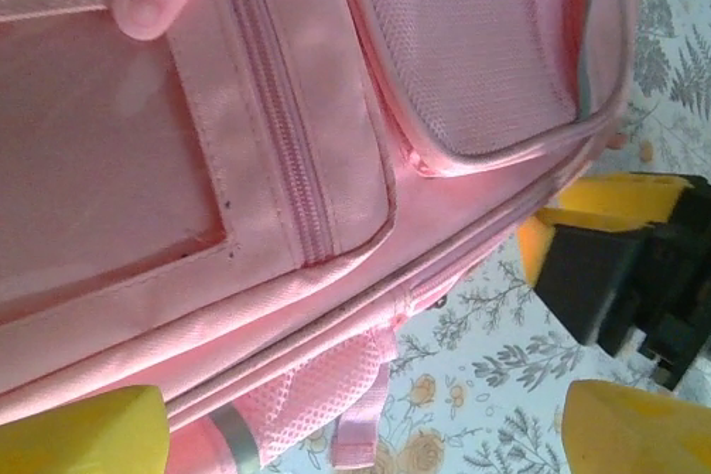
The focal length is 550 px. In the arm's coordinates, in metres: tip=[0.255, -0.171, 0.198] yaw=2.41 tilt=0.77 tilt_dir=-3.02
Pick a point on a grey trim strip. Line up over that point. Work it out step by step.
Grey trim strip: pixel (226, 418)
Spot straight below the gripper: (219, 348)
Gap right in the picture ≈ 0.014 m
Gap up in the picture ≈ -0.030 m
Picture right, in the arm's axes = (cos(yaw), sin(yaw)) = (cos(2.41), sin(2.41)) = (-0.744, 0.668)
Picture up, in the arm's axes = (-sin(yaw), cos(yaw)) = (-0.668, -0.744)
Move = gap right × picture right + gap up × picture up = 0.014 × (-0.744, 0.668) + (-0.030) × (-0.668, -0.744) = (0.010, 0.032) m
Target = tip + move = (0.255, -0.171) + (0.010, 0.032) = (0.265, -0.139) m
Length of the move = √(0.010² + 0.032²) = 0.034 m
Lined up before the move (within 0.02 m)? 0.034 ≥ 0.02, so no
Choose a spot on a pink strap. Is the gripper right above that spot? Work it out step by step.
Pink strap: pixel (355, 439)
Spot straight below the gripper: (219, 348)
Gap right in the picture ≈ 0.105 m
Gap up in the picture ≈ -0.069 m
Picture right, in the arm's axes = (cos(yaw), sin(yaw)) = (cos(2.41), sin(2.41)) = (-0.744, 0.668)
Picture up, in the arm's axes = (-sin(yaw), cos(yaw)) = (-0.668, -0.744)
Move = gap right × picture right + gap up × picture up = 0.105 × (-0.744, 0.668) + (-0.069) × (-0.668, -0.744) = (-0.032, 0.121) m
Target = tip + move = (0.255, -0.171) + (-0.032, 0.121) = (0.223, -0.050) m
Length of the move = √((-0.032)² + 0.121²) = 0.125 m
Lined up (within 0.02 m)? 0.125 ≥ 0.02, so no
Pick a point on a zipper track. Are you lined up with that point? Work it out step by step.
Zipper track: pixel (248, 0)
Spot straight below the gripper: (219, 348)
Gap right in the picture ≈ 0.002 m
Gap up in the picture ≈ 0.100 m
Picture right, in the arm's axes = (cos(yaw), sin(yaw)) = (cos(2.41), sin(2.41)) = (-0.744, 0.668)
Picture up, in the arm's axes = (-sin(yaw), cos(yaw)) = (-0.668, -0.744)
Move = gap right × picture right + gap up × picture up = 0.002 × (-0.744, 0.668) + 0.100 × (-0.668, -0.744) = (-0.068, -0.073) m
Target = tip + move = (0.255, -0.171) + (-0.068, -0.073) = (0.187, -0.244) m
Length of the move = √((-0.068)² + (-0.073)²) = 0.100 m
Lined up (within 0.02 m)? 0.100 ≥ 0.02, so no
